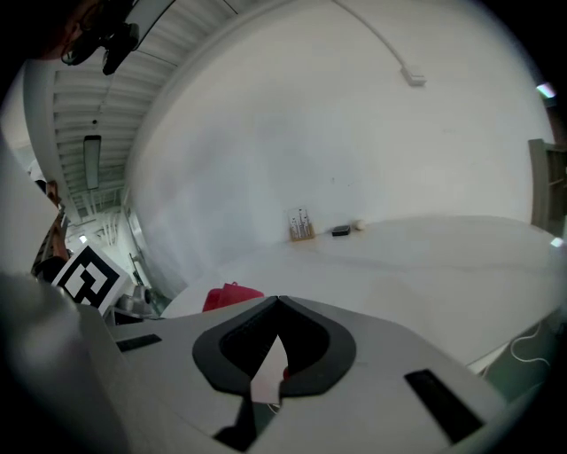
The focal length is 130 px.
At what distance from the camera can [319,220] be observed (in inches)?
22.44

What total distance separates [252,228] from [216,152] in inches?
18.66

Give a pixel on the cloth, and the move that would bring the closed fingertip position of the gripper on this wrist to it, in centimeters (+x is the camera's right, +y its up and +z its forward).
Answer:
[231,298], offset (-5.5, -3.2, 4.1)

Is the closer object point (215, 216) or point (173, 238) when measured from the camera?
point (215, 216)

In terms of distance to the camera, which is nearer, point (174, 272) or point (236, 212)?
point (236, 212)

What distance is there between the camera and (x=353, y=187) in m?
0.481

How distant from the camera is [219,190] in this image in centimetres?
70.5

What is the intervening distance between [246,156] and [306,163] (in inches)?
11.53

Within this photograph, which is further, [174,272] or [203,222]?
[174,272]

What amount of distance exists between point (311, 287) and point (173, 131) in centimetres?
131.8

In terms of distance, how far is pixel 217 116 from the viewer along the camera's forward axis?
575 millimetres

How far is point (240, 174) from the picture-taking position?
24.95 inches

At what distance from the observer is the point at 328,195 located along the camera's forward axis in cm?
52.9

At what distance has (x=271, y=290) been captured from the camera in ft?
1.068

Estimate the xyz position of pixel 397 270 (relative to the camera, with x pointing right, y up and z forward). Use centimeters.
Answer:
(25.1, -8.9, 23.3)

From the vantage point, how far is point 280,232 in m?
0.654

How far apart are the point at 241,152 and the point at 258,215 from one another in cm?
33.0

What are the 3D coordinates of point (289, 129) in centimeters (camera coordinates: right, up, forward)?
(3.0, 42.8, 49.9)
